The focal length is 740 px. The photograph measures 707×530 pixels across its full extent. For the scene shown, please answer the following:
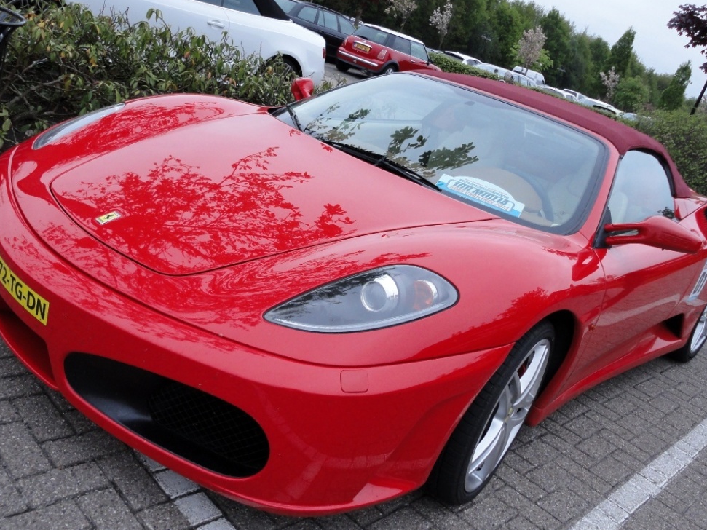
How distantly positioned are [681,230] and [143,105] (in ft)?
7.43

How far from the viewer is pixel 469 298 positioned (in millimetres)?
2131

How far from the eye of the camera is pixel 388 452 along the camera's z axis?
199 cm

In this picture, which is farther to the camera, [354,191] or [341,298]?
[354,191]

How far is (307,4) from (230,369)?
15.7 meters

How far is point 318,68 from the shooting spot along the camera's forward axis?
7.60 meters

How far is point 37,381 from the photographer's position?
247 cm

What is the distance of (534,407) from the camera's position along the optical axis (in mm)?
2811

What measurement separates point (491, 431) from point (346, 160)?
1112mm

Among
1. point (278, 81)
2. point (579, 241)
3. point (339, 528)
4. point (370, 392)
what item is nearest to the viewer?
point (370, 392)

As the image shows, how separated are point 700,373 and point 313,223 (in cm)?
349

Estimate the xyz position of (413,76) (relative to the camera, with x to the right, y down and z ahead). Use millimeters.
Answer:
(307, -962, 3738)

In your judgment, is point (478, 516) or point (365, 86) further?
point (365, 86)

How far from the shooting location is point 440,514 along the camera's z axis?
8.02 ft

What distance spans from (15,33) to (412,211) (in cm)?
294

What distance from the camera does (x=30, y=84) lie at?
431 cm

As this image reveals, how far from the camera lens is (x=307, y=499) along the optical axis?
1.94 meters

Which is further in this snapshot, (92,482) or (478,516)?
(478,516)

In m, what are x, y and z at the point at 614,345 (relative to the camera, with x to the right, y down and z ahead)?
(1.10, 0.34, 3.16)

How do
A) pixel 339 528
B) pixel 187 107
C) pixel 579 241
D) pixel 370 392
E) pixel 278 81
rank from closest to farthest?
1. pixel 370 392
2. pixel 339 528
3. pixel 579 241
4. pixel 187 107
5. pixel 278 81

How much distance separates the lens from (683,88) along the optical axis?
59.9 meters

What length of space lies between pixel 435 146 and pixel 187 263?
4.46 feet

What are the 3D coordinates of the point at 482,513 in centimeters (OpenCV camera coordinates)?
(43, 84, 254)
